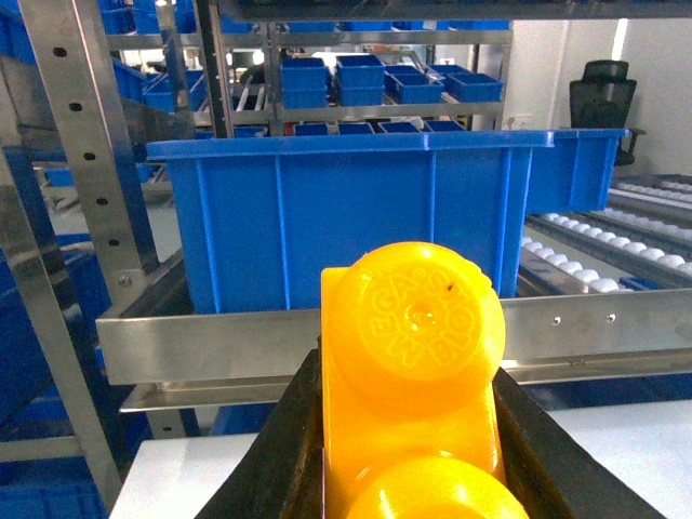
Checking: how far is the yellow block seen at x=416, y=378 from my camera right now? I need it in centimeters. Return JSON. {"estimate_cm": 6.6}
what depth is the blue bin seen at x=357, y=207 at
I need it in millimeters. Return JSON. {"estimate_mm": 391}
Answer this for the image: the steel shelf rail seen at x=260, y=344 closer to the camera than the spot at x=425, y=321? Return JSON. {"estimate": false}
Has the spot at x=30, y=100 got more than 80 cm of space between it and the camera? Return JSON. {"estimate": false}
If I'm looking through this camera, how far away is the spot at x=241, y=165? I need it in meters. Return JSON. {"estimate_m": 0.368}
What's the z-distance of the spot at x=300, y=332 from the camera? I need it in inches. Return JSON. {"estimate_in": 16.6}
